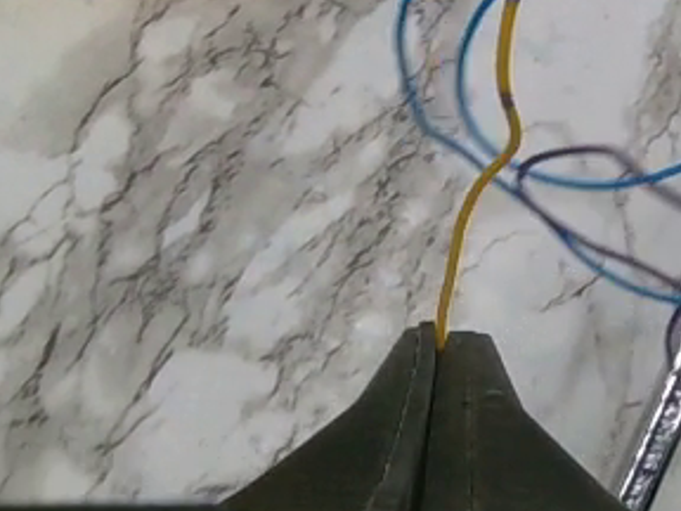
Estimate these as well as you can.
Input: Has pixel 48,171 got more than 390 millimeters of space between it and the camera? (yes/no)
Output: no
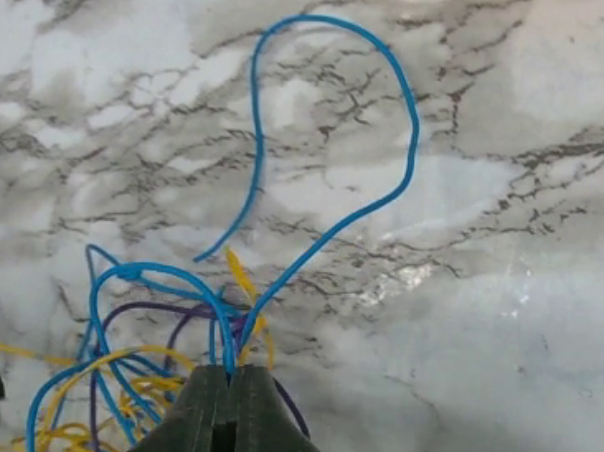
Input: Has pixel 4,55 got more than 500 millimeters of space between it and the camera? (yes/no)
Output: no
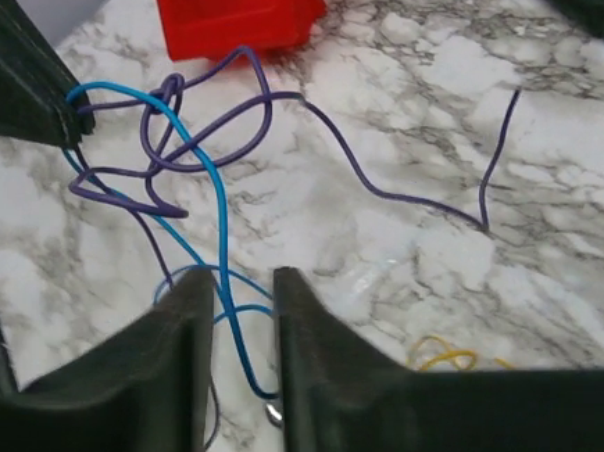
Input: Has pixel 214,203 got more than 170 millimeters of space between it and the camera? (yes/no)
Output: yes
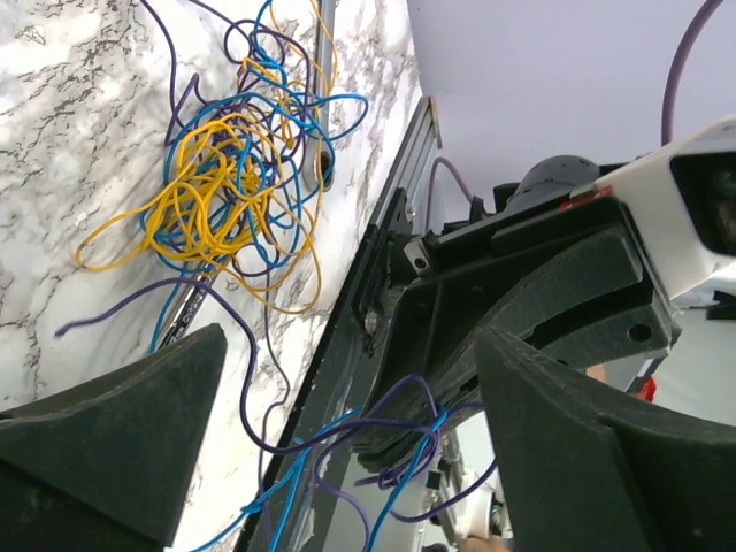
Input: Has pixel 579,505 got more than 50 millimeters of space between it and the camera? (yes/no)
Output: yes
